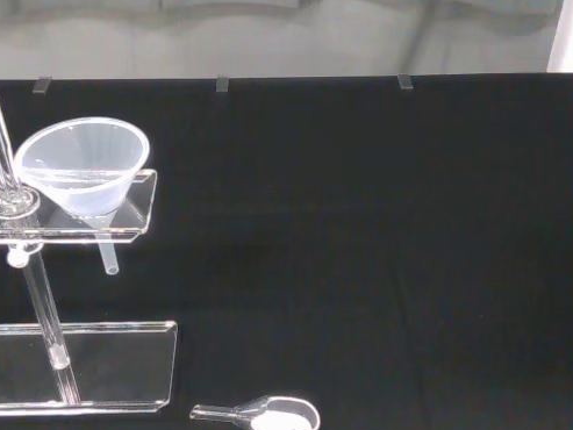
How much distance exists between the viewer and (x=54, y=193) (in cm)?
47.1

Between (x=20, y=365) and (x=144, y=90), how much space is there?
0.512 metres

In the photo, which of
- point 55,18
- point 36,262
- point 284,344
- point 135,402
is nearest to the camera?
point 36,262

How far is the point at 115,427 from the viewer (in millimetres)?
575

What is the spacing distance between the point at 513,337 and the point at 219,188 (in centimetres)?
37.0

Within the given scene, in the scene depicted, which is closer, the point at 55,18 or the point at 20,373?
the point at 20,373

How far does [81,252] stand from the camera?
2.443 ft

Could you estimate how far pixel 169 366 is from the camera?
2.051 feet

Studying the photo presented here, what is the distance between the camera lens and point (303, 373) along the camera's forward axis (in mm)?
623

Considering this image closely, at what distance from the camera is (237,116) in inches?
38.23

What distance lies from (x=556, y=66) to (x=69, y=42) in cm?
89.1

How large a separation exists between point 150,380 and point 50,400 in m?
0.084

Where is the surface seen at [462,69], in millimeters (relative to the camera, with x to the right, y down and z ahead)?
(328, -273, 1357)

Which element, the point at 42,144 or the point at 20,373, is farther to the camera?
the point at 20,373

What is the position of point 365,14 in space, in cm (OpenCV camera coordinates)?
(13.8, -35.2, 127.1)

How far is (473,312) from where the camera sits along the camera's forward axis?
2.252ft

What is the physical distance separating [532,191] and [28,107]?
0.667 m

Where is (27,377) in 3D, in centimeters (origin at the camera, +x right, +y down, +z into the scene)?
(-22.6, 14.2, 61.3)

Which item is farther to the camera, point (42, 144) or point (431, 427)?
point (431, 427)

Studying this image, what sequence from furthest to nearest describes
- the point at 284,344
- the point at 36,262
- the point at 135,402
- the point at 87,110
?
1. the point at 87,110
2. the point at 284,344
3. the point at 135,402
4. the point at 36,262

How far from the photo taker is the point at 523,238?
0.777m

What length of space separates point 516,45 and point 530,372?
86.1 cm

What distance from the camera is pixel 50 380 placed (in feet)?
2.004
